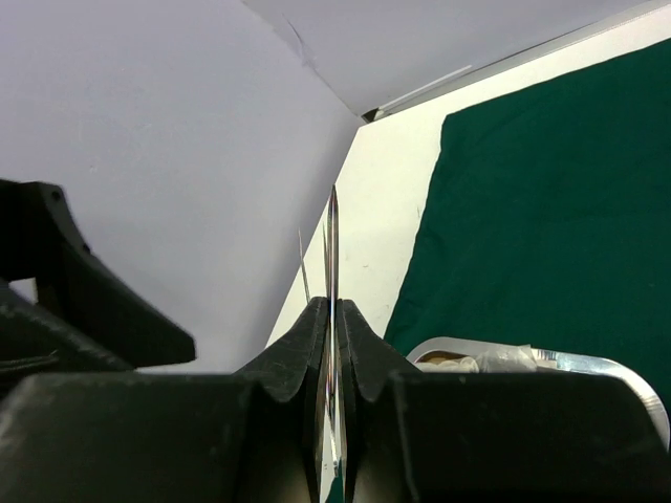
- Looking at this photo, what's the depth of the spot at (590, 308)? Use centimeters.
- 27.9 centimeters
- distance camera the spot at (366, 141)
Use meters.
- 0.637 meters
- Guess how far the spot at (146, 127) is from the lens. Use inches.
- 19.7 inches
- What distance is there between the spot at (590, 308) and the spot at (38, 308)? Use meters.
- 0.312 meters
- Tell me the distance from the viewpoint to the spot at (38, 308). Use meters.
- 0.148 meters
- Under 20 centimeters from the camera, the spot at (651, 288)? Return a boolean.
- false
